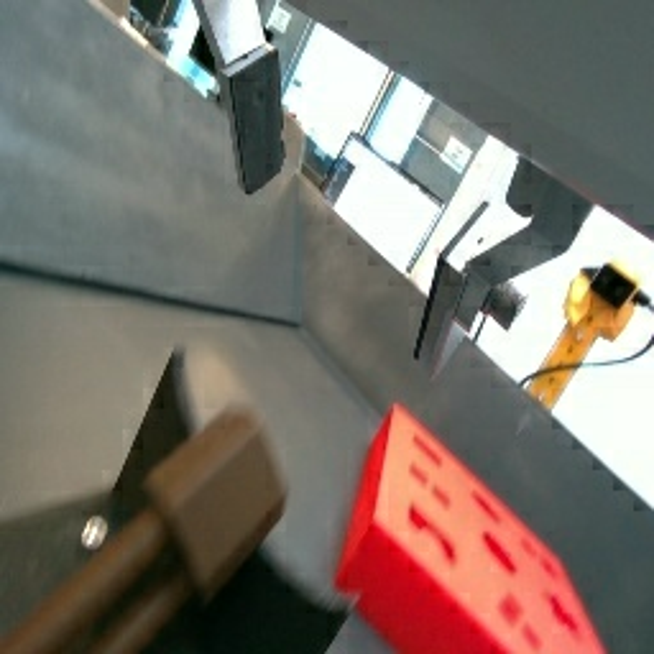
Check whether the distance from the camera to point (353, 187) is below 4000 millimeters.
Yes.
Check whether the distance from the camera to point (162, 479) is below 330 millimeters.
Yes.
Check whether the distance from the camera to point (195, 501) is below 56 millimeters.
No.
